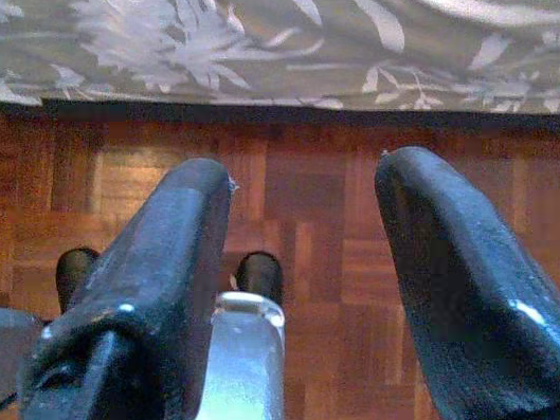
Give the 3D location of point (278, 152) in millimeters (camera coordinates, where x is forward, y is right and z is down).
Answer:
(685, -3, -93)

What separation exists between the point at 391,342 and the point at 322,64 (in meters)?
0.475

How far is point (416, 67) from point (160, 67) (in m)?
0.270

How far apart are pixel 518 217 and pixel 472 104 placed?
27.3cm

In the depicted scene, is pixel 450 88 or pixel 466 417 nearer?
pixel 466 417

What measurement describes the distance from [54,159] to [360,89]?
486 mm

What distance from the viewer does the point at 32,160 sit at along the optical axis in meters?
0.670

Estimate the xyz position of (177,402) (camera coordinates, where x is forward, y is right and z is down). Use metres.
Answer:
(0.063, -0.015, 0.028)

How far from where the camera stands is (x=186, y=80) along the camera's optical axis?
470 mm

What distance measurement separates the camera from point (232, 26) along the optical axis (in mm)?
368

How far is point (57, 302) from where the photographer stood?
26.60 inches

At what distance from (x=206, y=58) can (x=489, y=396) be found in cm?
41.6

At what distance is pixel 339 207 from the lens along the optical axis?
0.692 m

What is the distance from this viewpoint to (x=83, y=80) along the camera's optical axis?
1.553ft

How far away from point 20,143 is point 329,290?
1.775 feet

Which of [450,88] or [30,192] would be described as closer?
[450,88]

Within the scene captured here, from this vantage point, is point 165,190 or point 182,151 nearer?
point 165,190

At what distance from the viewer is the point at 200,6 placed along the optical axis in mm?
342

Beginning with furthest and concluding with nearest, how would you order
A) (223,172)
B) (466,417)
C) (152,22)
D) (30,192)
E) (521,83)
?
(30,192) → (521,83) → (152,22) → (223,172) → (466,417)

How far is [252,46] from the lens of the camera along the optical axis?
1.302 feet

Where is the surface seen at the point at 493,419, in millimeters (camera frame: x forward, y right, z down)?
(60, 31, 30)

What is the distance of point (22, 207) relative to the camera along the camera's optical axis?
672 millimetres

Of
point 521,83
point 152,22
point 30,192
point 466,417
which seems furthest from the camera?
point 30,192
